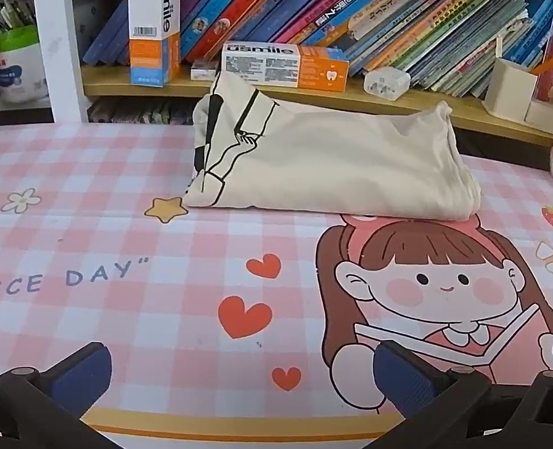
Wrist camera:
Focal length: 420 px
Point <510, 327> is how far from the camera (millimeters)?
263
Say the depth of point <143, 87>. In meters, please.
0.44
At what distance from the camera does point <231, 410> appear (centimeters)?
20
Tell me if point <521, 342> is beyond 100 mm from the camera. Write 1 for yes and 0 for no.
1
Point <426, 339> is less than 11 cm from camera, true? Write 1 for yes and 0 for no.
0
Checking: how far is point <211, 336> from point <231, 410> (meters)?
0.05
